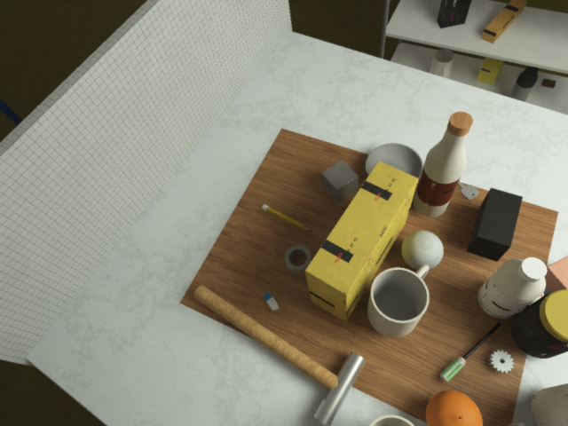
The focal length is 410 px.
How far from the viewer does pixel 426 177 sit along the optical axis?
66.7 cm

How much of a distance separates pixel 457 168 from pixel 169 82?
515mm

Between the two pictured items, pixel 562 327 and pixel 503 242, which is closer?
pixel 562 327

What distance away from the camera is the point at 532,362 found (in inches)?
24.54

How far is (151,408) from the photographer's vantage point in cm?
66.1

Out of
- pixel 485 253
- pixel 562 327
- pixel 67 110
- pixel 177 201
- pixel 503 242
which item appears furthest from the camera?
pixel 177 201

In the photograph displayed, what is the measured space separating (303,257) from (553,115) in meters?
0.58

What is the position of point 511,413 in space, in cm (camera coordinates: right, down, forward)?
(32.7, 28.8, 59.5)

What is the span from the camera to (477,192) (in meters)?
0.76

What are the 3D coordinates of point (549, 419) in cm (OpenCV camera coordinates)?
(34.8, 27.0, 54.2)

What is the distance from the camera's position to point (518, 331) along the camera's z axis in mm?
613

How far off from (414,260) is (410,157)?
231 millimetres

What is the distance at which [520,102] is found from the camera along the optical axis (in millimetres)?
848

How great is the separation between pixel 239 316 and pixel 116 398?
0.24m

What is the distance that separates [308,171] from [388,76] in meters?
0.30

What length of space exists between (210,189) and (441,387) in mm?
543

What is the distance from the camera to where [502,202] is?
2.229 feet

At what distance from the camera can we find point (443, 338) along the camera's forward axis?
0.65 meters

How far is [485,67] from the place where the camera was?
5.146 ft

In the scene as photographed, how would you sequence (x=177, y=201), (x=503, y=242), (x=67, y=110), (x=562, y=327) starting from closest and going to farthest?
(x=562, y=327) → (x=67, y=110) → (x=503, y=242) → (x=177, y=201)

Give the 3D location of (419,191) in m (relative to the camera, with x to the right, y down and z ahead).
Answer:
(0.235, -0.038, 0.717)

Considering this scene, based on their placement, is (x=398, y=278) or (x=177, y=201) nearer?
(x=398, y=278)
